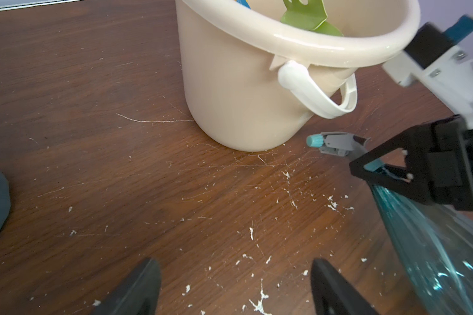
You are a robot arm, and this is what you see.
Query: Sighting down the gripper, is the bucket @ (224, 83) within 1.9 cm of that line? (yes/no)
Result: no
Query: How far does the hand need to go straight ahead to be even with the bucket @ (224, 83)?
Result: about 116 mm
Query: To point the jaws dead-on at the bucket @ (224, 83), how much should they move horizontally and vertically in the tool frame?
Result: left by 7 mm; up by 46 mm
